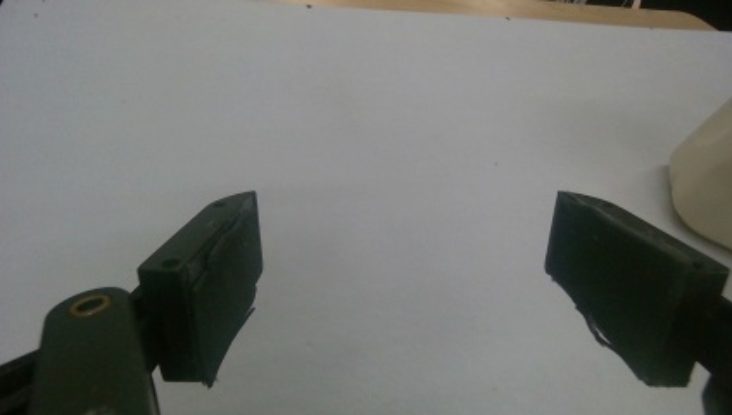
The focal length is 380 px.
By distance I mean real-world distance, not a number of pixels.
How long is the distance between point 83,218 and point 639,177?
0.313 m

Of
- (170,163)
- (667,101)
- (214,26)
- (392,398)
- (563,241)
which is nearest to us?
(563,241)

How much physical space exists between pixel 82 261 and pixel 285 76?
15.6 centimetres

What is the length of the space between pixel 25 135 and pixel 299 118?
131 mm

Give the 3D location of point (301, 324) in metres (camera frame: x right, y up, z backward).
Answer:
(-0.024, -0.045, -0.143)

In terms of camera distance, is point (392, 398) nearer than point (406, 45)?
Yes

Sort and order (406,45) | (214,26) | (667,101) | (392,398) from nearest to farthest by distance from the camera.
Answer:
(392,398) < (214,26) < (406,45) < (667,101)

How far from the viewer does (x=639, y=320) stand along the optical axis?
7.4 centimetres

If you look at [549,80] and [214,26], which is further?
[549,80]

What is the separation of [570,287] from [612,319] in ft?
0.043

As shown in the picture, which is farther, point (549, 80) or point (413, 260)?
point (549, 80)

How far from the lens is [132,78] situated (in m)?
0.215

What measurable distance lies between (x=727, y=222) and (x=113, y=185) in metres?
0.310

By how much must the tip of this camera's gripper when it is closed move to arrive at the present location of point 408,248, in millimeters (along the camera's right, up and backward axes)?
(10, -13, -62)

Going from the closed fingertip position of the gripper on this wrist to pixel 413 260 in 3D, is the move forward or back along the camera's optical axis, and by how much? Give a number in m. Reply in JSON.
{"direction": "forward", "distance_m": 0.059}

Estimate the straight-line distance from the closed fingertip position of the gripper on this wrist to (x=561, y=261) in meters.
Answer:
0.044

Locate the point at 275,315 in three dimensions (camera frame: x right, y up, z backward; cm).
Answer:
(-3.4, -4.2, -14.4)

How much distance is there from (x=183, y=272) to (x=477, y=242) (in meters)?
0.148

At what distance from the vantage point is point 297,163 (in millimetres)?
196

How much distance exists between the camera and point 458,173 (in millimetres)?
213

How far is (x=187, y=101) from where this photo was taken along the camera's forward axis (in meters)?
0.211

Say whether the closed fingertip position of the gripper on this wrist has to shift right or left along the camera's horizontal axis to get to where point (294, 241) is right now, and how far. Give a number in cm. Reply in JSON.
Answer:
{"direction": "left", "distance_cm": 4.2}

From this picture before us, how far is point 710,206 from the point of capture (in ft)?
0.663

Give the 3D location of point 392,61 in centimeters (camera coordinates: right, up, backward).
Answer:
(2.1, 10.9, -27.9)

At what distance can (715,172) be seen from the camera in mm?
197

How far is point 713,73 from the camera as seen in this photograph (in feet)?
1.256

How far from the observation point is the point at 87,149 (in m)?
0.177
